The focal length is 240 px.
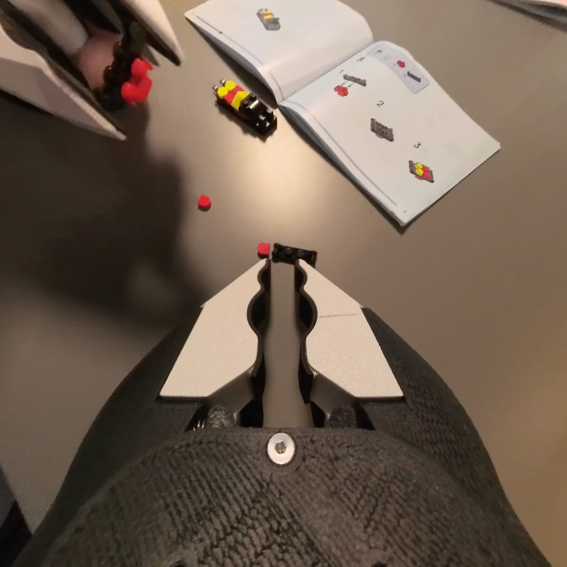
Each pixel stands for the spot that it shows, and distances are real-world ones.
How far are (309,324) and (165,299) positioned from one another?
99 mm

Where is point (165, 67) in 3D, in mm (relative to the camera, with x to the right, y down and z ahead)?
(-98, -179, 197)

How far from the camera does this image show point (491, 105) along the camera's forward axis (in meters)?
0.187

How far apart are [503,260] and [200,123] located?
0.237 metres

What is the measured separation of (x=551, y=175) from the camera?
171 mm

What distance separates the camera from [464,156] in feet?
0.569

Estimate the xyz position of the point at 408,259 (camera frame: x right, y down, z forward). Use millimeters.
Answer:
(83, -16, 157)

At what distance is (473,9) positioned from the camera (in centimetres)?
21.2

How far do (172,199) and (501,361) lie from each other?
234 mm

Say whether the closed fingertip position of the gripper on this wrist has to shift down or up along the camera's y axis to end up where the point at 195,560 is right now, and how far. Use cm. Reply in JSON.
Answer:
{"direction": "down", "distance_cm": 5.7}

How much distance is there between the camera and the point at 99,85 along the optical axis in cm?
14.7

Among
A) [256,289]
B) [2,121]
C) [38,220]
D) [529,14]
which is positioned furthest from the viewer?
[529,14]

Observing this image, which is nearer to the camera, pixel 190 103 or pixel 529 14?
pixel 190 103

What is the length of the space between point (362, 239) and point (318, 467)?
0.456 feet

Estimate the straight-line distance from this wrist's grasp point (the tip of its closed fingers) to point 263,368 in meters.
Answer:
0.066

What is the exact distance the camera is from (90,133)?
0.182 m

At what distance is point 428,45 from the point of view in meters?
0.202

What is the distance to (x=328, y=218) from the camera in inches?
6.46

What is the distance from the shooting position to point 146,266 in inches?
6.14

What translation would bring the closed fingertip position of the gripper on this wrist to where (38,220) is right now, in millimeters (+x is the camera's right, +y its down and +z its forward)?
(-169, -30, 11)

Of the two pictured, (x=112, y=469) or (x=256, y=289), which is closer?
(x=112, y=469)

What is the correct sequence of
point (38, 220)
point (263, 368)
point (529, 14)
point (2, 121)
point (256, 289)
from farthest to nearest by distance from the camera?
1. point (529, 14)
2. point (2, 121)
3. point (38, 220)
4. point (263, 368)
5. point (256, 289)

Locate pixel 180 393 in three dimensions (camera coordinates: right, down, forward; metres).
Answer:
(-0.028, 0.030, 0.065)

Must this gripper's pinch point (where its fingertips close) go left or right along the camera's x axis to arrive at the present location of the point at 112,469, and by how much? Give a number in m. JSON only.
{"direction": "left", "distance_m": 0.036}

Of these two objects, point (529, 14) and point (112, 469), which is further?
point (529, 14)

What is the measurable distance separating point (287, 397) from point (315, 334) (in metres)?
0.072

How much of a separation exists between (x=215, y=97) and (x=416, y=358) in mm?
228
